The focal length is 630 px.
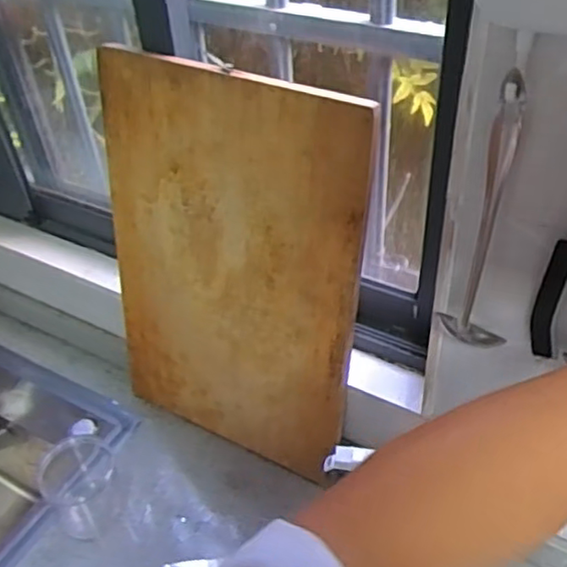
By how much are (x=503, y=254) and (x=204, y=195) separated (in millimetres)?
314

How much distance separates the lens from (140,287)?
786 mm

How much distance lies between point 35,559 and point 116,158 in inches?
18.36

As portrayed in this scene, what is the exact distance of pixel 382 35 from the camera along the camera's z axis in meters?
0.55

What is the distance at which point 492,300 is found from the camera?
20.86 inches

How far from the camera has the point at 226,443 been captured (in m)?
0.84

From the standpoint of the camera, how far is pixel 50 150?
89.0 centimetres

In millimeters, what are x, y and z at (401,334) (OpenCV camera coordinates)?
(145, 62, 767)

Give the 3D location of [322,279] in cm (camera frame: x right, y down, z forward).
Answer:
(3.9, -0.4, 64.0)

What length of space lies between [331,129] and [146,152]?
224mm

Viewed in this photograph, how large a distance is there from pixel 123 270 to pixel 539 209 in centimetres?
50.8

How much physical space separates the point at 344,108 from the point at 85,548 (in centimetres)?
59.0

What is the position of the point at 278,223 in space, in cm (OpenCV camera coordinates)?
(-0.4, -6.0, 63.4)

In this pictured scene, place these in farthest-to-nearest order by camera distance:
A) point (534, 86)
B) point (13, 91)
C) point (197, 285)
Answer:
point (13, 91) → point (197, 285) → point (534, 86)

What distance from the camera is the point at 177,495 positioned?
813 millimetres

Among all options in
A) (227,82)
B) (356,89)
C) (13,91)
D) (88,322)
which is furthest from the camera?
(88,322)

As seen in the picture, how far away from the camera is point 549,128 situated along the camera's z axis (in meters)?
0.43

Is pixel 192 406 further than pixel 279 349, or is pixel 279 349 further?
pixel 192 406

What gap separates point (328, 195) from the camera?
58.7 centimetres

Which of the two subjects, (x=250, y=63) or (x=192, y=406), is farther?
(x=192, y=406)

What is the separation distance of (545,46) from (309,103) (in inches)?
8.49

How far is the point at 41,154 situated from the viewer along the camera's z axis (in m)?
0.89

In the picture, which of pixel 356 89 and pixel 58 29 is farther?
pixel 58 29
